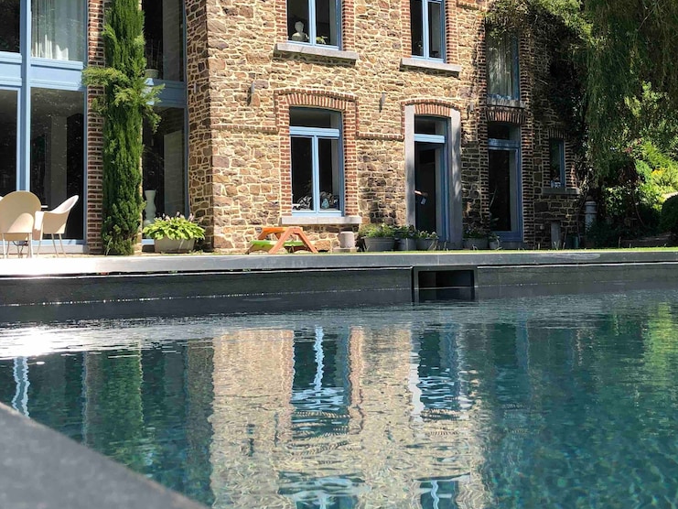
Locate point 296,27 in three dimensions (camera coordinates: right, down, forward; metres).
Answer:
(-0.73, -3.93, 14.75)

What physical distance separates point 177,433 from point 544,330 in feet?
12.1

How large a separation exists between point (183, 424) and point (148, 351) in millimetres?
1996

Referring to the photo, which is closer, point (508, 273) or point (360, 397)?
point (360, 397)

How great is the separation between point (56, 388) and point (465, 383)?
1.93m

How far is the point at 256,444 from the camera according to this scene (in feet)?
9.94

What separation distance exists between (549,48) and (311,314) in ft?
40.6

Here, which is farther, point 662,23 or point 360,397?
point 662,23

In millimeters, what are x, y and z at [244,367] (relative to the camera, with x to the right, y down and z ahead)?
(-507, 602, 4666)

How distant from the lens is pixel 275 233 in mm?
13282

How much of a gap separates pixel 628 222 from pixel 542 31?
434 cm

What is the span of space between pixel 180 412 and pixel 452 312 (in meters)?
4.29

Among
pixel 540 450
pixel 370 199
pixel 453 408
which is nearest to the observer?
pixel 540 450

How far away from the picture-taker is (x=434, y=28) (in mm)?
16537

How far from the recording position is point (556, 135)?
18.0 meters

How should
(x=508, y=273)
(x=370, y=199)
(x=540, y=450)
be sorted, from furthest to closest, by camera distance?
(x=370, y=199), (x=508, y=273), (x=540, y=450)

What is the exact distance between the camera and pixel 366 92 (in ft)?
49.7

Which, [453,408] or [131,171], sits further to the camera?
[131,171]

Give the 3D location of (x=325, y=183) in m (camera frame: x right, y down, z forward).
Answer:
(-0.24, -1.23, 14.87)

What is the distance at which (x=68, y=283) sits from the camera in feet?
23.6

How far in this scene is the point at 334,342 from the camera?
5.68 m

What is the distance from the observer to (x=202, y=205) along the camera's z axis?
45.0 ft

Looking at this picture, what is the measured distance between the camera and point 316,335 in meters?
6.06
